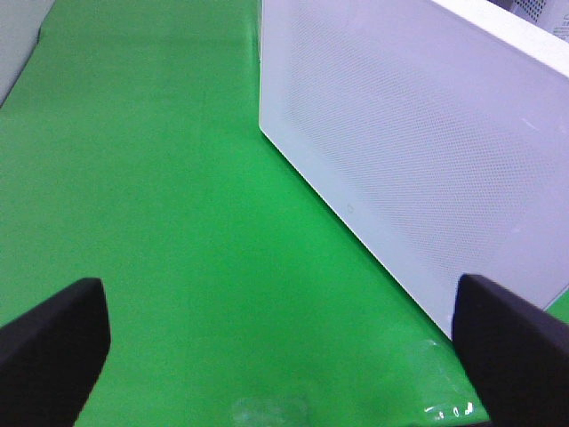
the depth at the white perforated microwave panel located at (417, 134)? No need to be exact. 0.33 m
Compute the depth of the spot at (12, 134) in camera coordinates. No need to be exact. 0.54 m
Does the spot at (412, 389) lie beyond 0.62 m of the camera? nope
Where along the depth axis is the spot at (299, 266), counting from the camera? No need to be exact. 0.44 m
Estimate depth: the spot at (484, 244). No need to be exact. 0.31 m
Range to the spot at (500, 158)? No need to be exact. 0.27 m
